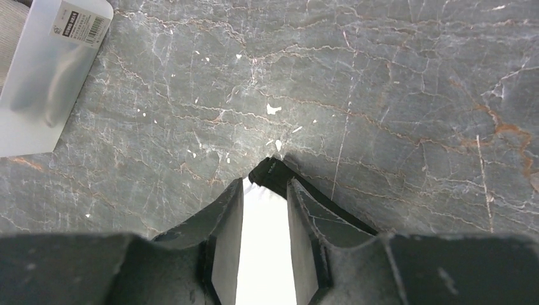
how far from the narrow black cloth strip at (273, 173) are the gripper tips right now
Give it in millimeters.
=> 44 mm.
